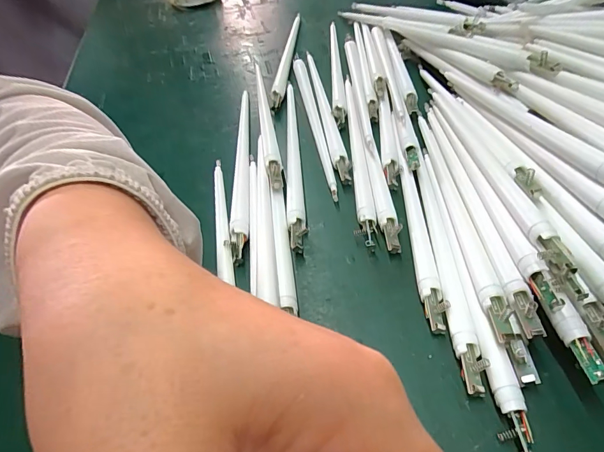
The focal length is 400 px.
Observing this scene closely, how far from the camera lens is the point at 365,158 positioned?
27.2 centimetres

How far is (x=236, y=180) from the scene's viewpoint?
29.7cm

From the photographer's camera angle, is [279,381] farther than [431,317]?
No

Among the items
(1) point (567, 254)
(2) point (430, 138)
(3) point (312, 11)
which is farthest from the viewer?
(3) point (312, 11)

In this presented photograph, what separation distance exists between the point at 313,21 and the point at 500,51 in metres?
0.272

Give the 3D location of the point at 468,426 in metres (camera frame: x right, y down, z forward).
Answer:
(0.071, 0.086, 0.156)

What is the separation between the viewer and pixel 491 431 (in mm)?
152

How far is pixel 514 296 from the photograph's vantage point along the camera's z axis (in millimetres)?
175

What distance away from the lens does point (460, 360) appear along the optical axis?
170mm

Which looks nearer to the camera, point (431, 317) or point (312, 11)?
point (431, 317)

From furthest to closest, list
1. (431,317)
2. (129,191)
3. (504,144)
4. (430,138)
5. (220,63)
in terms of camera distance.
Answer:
(220,63), (430,138), (504,144), (431,317), (129,191)

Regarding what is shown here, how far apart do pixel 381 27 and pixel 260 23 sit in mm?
154

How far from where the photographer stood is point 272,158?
274 millimetres

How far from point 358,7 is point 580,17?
26.3cm

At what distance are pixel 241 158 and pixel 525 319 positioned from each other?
8.67 inches

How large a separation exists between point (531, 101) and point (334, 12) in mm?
312

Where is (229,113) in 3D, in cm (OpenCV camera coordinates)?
(-6.0, -9.4, 35.9)

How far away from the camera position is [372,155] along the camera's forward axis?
27.3cm

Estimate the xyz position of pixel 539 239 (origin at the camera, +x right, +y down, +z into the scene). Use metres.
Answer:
(0.111, 0.006, 0.175)

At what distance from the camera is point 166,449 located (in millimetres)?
69

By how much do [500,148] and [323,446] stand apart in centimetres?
22.0

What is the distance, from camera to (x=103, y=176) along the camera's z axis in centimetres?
13.8

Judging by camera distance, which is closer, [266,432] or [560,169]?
[266,432]
